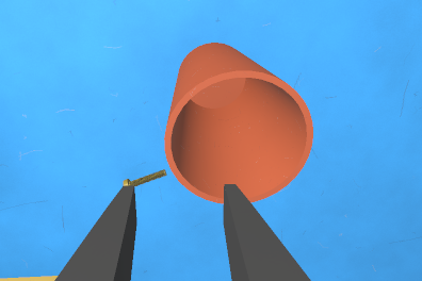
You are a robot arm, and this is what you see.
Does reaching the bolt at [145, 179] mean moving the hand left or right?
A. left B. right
A

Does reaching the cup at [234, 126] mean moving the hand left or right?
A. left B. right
B

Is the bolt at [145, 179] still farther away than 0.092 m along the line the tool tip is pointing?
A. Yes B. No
A

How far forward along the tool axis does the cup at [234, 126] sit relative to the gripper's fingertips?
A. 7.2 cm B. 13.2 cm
B

